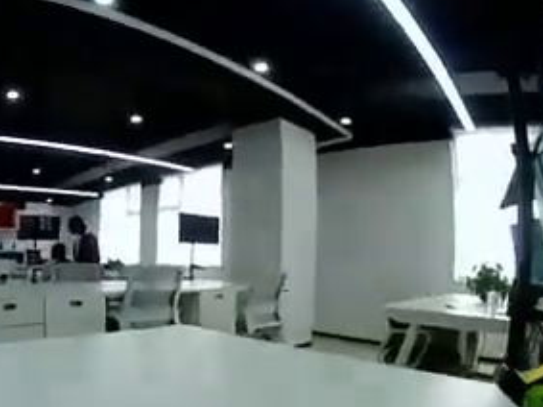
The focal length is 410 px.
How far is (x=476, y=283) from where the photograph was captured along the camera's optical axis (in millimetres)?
2920

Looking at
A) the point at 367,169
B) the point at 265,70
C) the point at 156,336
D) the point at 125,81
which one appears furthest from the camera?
the point at 367,169

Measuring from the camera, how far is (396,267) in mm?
5064

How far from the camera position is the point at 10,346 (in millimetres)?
649

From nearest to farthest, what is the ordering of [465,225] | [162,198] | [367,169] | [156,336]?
[156,336] → [465,225] → [367,169] → [162,198]

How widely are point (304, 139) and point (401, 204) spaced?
1.53 metres

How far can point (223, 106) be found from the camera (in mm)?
4826

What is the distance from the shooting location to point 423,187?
502.8 cm

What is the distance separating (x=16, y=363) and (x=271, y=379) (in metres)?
0.44

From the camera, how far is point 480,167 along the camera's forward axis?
4612 mm

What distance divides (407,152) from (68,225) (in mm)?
4810

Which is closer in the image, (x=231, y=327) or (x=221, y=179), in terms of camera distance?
(x=231, y=327)

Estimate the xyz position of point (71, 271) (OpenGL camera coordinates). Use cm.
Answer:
(-189.2, -60.7, -348.3)

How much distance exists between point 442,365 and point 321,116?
3.04 metres

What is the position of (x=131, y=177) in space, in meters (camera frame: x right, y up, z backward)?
(-2.166, 0.456, -6.125)

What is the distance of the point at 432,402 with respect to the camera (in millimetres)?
503

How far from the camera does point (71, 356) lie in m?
0.63

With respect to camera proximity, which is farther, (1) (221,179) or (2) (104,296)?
(1) (221,179)

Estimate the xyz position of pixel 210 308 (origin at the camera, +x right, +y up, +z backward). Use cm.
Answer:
(-45.5, -78.3, -293.8)

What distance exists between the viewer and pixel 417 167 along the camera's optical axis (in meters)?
5.11

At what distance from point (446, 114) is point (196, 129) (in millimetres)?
3302

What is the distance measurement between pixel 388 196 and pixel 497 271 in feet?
8.31

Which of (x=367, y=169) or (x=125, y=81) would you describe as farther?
(x=367, y=169)
